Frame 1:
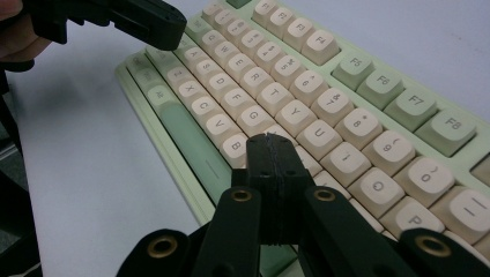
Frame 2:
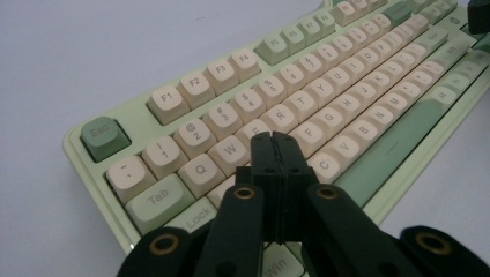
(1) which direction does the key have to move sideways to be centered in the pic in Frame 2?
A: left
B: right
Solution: B
